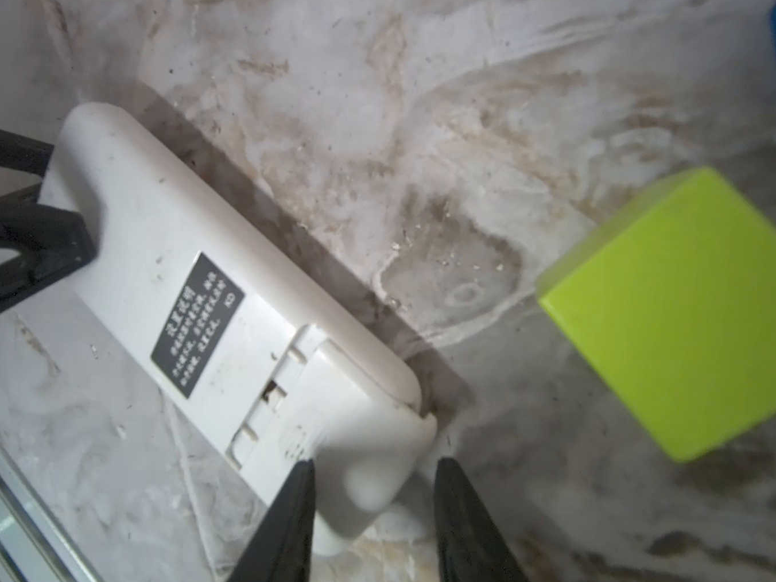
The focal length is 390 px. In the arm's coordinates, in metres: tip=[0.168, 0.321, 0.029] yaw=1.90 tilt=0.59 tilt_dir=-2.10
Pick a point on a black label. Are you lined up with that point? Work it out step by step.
Black label: pixel (207, 302)
Going straight down, the gripper lands at: (371, 480)
Error right in the image ≈ -0.044 m
Error up in the image ≈ 0.039 m
Image right, in the arm's axes = (cos(yaw), sin(yaw)) = (cos(1.90), sin(1.90)) = (-0.323, 0.946)
Image up, in the arm's axes = (-sin(yaw), cos(yaw)) = (-0.946, -0.323)
Move = error right × image right + error up × image up = -0.044 × (-0.323, 0.946) + 0.039 × (-0.946, -0.323) = (-0.023, -0.054) m
Target = tip + move = (0.168, 0.321) + (-0.023, -0.054) = (0.145, 0.267) m
Distance to move = √((-0.023)² + (-0.054)²) = 0.059 m
Lined up (within 0.02 m)? 0.059 ≥ 0.02, so no
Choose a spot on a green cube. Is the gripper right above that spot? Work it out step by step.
Green cube: pixel (712, 326)
Going straight down, the gripper lands at: (371, 480)
Error right in the image ≈ 0.060 m
Error up in the image ≈ 0.043 m
Image right, in the arm's axes = (cos(yaw), sin(yaw)) = (cos(1.90), sin(1.90)) = (-0.323, 0.946)
Image up, in the arm's axes = (-sin(yaw), cos(yaw)) = (-0.946, -0.323)
Move = error right × image right + error up × image up = 0.060 × (-0.323, 0.946) + 0.043 × (-0.946, -0.323) = (-0.060, 0.043) m
Target = tip + move = (0.168, 0.321) + (-0.060, 0.043) = (0.108, 0.364) m
Distance to move = √((-0.060)² + 0.043²) = 0.074 m
Lined up (within 0.02 m)? 0.074 ≥ 0.02, so no
